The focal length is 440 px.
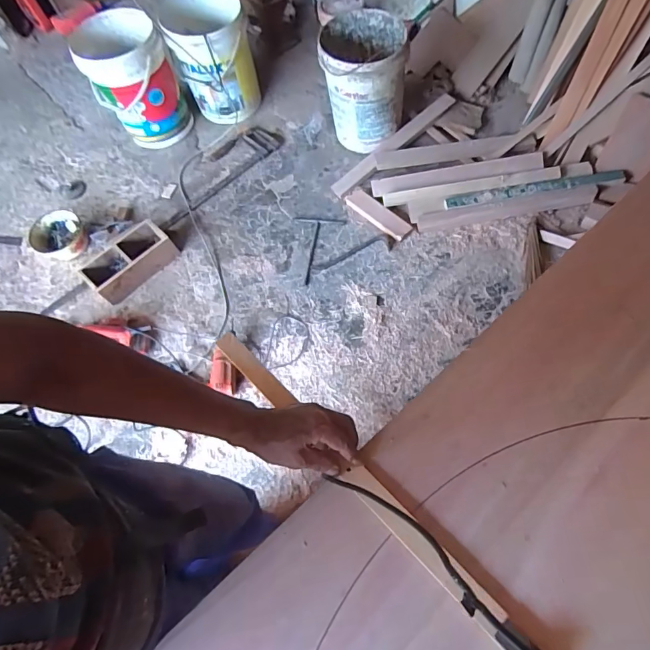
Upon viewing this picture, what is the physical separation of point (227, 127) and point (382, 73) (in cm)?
73.4

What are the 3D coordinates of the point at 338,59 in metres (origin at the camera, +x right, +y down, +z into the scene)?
(0.055, -0.861, 1.484)

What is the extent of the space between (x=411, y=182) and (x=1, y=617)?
1.601 m

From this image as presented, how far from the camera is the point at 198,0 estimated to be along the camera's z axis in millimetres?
1734

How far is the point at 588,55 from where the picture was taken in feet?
5.190

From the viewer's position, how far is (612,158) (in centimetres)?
155.2

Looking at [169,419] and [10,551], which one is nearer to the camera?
[10,551]

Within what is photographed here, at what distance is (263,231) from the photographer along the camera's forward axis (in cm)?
166.4

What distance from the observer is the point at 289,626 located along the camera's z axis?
0.468 meters

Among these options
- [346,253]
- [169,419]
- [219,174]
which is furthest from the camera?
[219,174]

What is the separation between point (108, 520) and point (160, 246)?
1300 millimetres

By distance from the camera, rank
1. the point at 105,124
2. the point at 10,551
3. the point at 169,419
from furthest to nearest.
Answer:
the point at 105,124
the point at 169,419
the point at 10,551

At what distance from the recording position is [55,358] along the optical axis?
399 mm

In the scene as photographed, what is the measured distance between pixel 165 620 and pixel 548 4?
224.8 centimetres

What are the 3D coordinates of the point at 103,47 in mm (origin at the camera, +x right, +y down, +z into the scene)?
(-767, -972, 1691)

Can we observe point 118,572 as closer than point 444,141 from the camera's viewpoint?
Yes

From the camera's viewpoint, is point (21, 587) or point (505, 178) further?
point (505, 178)

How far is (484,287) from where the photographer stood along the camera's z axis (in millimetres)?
1461

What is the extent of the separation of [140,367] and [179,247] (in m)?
1.283

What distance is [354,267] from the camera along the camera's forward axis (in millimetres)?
1550

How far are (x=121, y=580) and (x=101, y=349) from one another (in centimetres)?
20.8

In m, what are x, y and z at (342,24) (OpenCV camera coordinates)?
(0.074, -1.060, 1.617)

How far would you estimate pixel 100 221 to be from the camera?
68.18 inches
